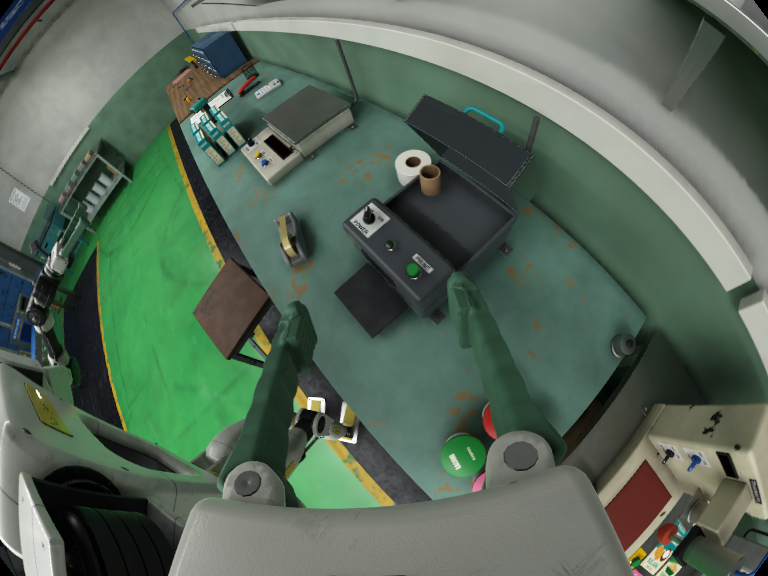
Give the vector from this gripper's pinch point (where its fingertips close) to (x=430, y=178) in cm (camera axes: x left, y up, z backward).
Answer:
(-11.4, 27.5, -45.7)

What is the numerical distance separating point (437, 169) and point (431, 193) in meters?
0.060

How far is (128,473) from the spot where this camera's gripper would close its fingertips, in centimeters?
40.0

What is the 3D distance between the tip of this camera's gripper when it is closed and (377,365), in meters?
0.477

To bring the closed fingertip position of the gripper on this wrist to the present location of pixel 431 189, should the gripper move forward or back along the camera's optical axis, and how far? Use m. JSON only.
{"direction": "forward", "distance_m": 0.431}

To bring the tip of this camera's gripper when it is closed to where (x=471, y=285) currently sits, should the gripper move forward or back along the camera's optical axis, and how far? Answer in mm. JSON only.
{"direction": "back", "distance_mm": 21}

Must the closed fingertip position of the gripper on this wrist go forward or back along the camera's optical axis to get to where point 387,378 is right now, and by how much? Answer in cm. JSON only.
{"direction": "forward", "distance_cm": 43.5}

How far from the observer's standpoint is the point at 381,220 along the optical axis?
1.811 feet

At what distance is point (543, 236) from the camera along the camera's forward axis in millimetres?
638

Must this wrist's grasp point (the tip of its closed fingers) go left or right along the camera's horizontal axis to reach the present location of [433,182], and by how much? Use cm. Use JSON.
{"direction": "right", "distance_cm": 11.1}

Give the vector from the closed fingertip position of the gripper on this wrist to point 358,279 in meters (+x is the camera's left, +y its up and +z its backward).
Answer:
(0.058, 0.035, -0.496)

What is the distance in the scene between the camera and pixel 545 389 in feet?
1.742

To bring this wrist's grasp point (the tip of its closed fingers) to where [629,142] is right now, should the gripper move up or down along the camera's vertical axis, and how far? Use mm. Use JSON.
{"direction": "up", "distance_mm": 245}

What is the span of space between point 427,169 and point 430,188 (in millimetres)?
47

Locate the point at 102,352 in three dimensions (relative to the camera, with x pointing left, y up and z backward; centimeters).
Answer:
(320.7, -73.5, -201.1)

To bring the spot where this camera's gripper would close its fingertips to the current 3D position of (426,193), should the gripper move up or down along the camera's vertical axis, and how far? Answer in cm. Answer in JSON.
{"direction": "up", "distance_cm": 23.5}

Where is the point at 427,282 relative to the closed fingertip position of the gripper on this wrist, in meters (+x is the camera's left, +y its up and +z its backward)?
(-0.080, 0.024, -0.319)

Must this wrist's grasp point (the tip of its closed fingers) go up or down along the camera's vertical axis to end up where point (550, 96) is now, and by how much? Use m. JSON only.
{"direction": "up", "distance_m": 0.348}

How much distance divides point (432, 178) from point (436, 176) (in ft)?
0.058

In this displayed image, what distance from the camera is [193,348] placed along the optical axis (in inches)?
68.32
